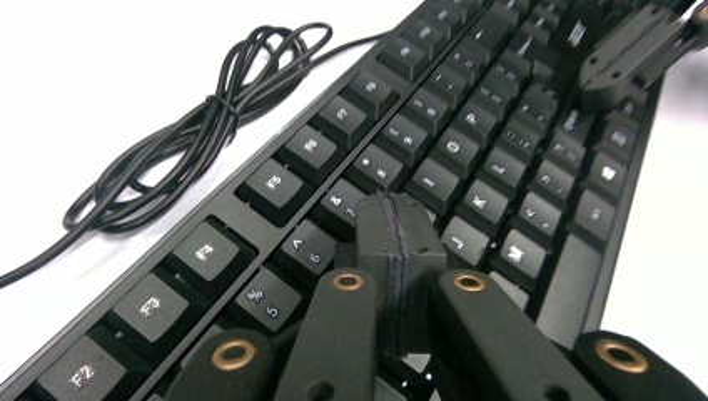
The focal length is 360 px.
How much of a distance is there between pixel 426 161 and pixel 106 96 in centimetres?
13.0

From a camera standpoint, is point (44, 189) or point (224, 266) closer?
point (224, 266)

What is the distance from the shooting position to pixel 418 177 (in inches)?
5.04

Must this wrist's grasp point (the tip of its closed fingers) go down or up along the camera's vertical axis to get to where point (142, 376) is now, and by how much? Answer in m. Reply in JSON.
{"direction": "down", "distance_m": 0.035}

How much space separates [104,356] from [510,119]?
16.1 centimetres

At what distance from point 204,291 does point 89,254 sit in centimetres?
4.8

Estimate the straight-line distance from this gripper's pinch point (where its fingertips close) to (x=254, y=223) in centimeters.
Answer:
4.0

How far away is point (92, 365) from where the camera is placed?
0.276 feet

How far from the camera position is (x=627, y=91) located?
0.156 m

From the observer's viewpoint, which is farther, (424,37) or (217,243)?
(424,37)

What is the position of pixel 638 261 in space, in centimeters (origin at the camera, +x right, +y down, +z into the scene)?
(12.2, 2.6, 15.5)

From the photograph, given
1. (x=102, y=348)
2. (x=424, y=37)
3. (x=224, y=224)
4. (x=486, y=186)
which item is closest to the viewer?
(x=102, y=348)

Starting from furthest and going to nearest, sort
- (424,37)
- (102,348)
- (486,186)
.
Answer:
(424,37)
(486,186)
(102,348)

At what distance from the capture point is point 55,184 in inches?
4.91

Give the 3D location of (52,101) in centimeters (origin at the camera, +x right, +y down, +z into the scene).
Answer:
(-11.7, -3.9, 14.0)

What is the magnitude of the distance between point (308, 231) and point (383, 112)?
6.0cm

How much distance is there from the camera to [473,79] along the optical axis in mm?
160

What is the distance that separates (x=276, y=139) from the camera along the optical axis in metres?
0.125

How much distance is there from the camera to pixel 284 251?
0.347 ft

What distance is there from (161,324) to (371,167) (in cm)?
7.7

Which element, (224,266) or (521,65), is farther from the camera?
(521,65)

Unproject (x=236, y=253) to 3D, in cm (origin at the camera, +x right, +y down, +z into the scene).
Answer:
(-3.3, 1.5, 10.2)

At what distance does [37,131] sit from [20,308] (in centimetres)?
6.6

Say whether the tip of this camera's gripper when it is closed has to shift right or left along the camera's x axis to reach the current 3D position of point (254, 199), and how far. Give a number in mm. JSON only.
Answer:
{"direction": "left", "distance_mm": 41}

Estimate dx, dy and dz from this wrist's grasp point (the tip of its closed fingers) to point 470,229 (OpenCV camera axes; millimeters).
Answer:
(30, 2, 9)

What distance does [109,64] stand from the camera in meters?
0.153

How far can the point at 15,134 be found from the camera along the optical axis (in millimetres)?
131
